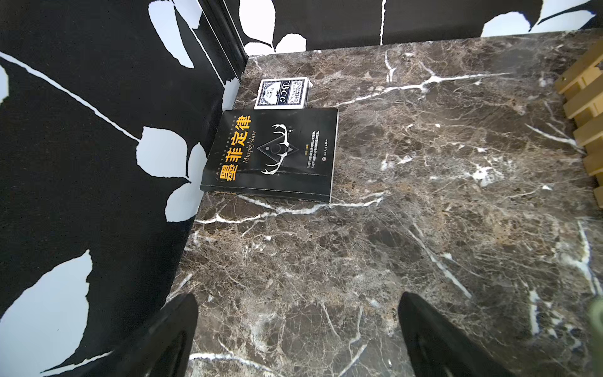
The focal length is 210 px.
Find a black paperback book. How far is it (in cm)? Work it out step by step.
Position in the image: (271, 156)
Edges: (265, 196), (273, 109)
Size in pixels = sqrt((273 - 265)^2 + (196 - 109)^2) = 87 px
True size ≈ 14.5 cm
Depth = focal length * true size / size in pixels = 210 * 14.5 / 87 = 35.0 cm
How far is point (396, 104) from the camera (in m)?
0.338
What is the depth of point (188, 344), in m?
0.088
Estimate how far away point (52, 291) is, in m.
0.209
